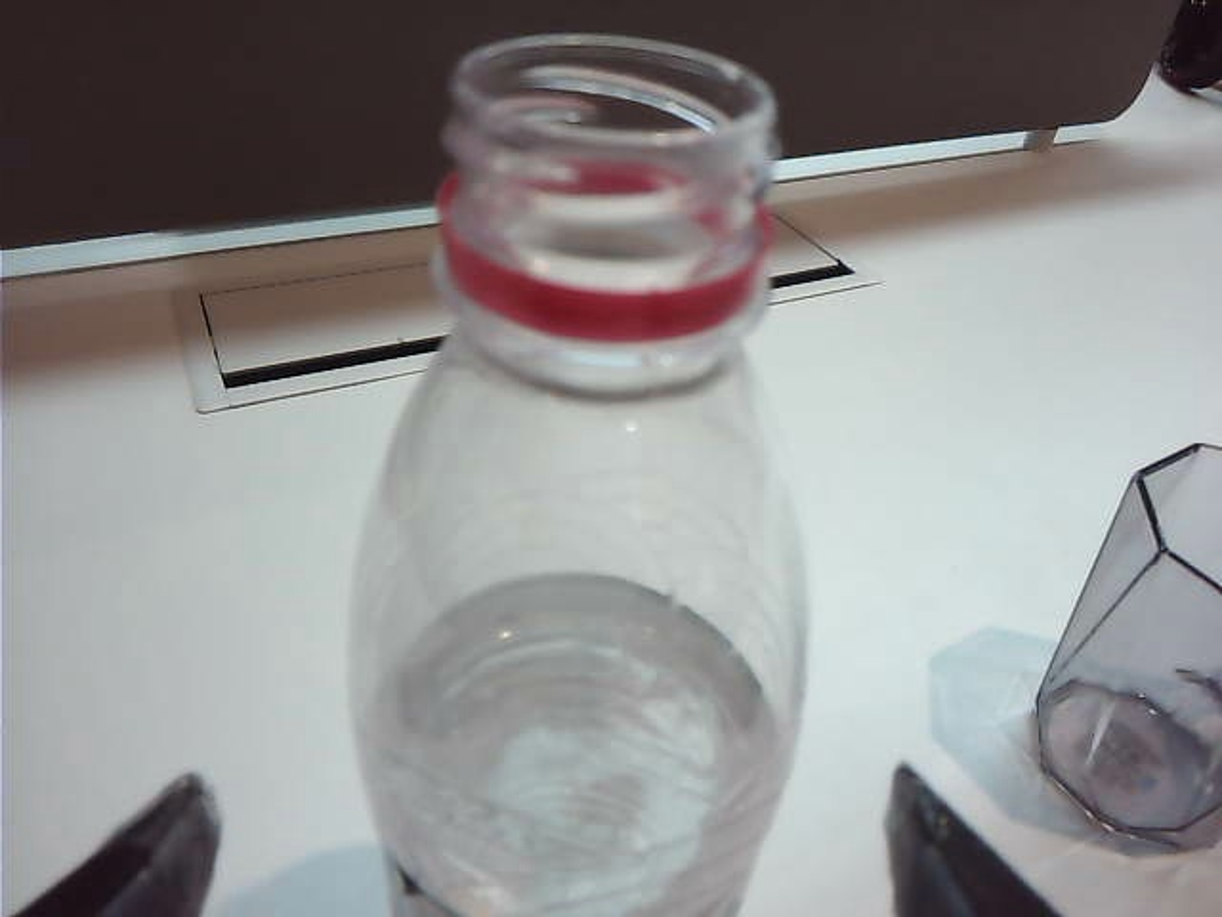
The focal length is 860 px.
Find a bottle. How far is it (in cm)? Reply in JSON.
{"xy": [581, 533], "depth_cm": 35.2}
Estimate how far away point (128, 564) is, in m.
0.32
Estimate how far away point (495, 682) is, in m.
0.29
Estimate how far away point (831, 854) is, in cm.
25.6
